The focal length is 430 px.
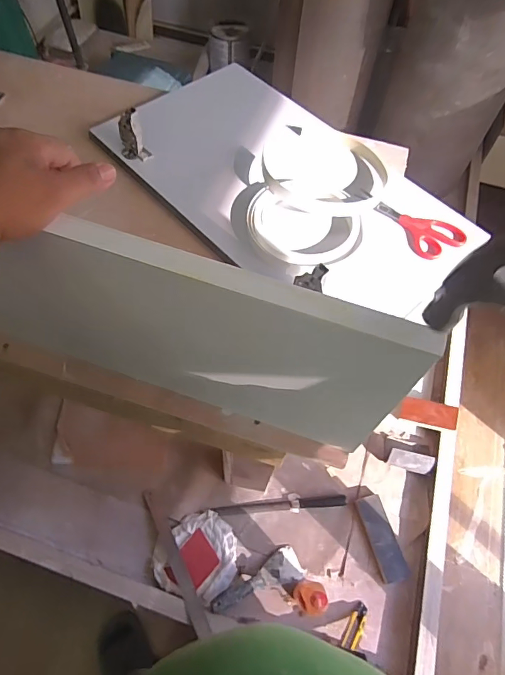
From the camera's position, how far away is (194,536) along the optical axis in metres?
0.929

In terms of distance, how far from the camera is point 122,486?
1.006 m

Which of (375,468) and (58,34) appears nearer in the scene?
(375,468)

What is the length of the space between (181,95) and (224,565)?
0.947 metres

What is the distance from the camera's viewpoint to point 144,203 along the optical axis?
2.241ft

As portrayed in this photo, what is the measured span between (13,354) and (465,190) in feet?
5.030

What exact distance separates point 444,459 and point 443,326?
0.843 m

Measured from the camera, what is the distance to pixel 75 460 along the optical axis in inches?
40.13

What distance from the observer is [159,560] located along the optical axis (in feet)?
2.976

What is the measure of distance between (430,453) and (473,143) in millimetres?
1000

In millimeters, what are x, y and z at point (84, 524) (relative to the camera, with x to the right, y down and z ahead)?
(-374, 415, 960)

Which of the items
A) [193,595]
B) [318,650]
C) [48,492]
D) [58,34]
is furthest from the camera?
[58,34]

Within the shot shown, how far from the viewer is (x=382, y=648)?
0.858 meters

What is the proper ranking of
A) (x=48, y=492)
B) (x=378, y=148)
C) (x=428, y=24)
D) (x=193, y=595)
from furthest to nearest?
1. (x=428, y=24)
2. (x=48, y=492)
3. (x=193, y=595)
4. (x=378, y=148)

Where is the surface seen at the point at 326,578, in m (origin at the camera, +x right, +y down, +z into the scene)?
(0.159, 0.517, 0.919)

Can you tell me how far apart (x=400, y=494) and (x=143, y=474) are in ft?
2.000

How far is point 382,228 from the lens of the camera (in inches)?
25.62

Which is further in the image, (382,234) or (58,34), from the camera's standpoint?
(58,34)

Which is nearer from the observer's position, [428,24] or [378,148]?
[378,148]

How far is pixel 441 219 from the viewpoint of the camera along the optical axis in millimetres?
662

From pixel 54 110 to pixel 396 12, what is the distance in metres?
1.081

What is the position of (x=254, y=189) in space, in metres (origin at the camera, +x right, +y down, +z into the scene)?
(0.003, -0.239, 0.689)

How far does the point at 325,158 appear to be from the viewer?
2.388 feet
